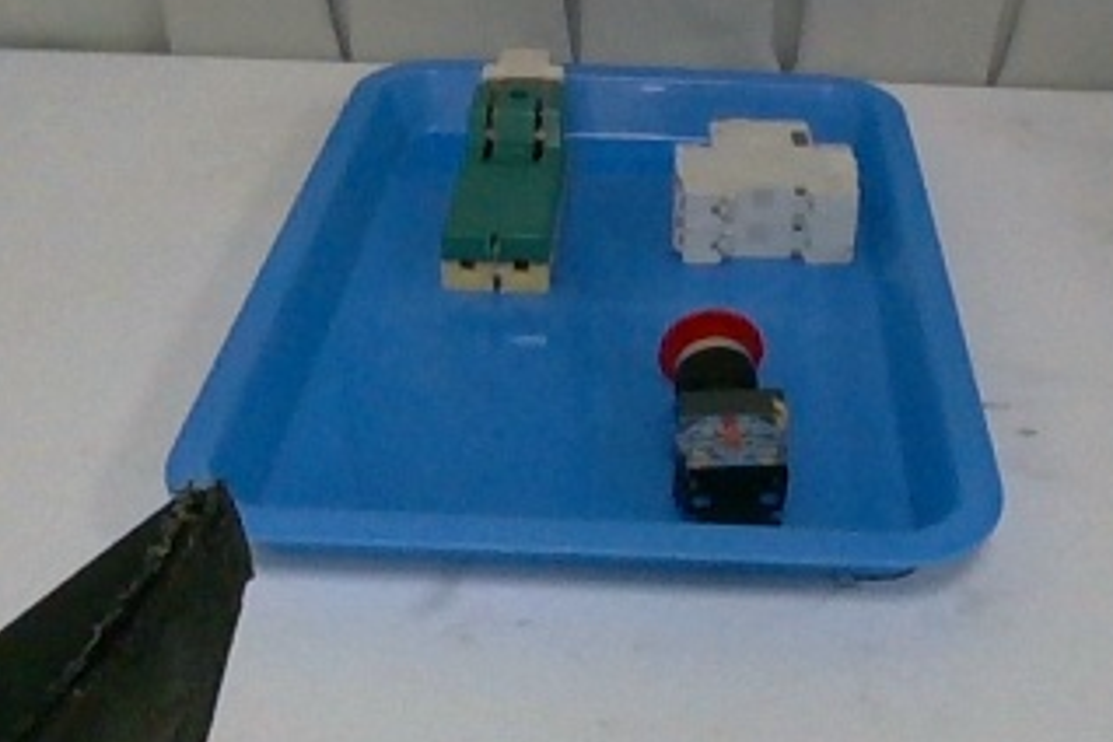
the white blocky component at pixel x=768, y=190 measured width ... 77 millimetres
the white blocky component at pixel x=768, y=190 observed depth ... 589 millimetres
